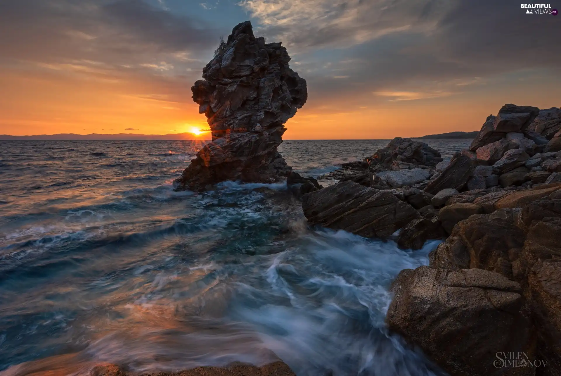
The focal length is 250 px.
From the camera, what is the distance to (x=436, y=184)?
14.7 metres

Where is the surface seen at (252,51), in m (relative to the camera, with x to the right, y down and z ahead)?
(-2.69, -12.85, 23.66)

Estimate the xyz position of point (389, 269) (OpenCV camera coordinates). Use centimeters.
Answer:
(426, 317, 980)

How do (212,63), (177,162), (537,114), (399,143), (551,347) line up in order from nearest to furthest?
(551,347) → (537,114) → (212,63) → (399,143) → (177,162)

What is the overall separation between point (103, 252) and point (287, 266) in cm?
877

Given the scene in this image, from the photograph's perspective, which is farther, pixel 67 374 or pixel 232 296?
pixel 232 296

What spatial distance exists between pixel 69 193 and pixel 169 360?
2404cm

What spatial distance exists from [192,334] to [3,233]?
14.0 meters

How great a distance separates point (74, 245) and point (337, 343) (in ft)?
42.4

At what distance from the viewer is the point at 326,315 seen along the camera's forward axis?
24.7 feet

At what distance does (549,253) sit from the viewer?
502cm

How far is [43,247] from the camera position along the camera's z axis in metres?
11.9

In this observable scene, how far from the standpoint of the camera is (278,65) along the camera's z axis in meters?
26.4

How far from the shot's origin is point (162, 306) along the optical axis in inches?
310

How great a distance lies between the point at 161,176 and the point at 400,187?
29.0m

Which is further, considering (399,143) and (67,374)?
(399,143)

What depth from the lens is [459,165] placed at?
47.9 ft

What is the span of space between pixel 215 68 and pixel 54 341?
76.1 ft

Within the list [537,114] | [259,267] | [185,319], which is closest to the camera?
[185,319]

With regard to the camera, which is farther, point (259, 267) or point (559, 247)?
point (259, 267)

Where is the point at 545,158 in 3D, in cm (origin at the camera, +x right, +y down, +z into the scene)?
(1481, -166, 1402)

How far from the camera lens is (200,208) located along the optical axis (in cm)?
1931

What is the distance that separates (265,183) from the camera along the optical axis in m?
26.5
